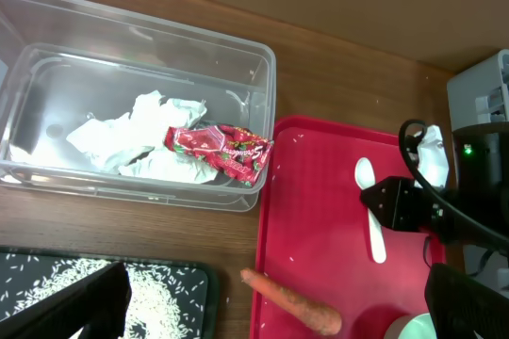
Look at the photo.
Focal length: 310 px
Report the distance the crumpled tissue at column 134, row 141 lies ahead of the fingertips along the gripper's heading. (in centimeters)

About 27.2 cm, forward only.

Need the left-right offset of the crumpled tissue at column 134, row 141 wrt the fingertips. (in centimeters)

For the crumpled tissue at column 134, row 141: 17.5 cm left.

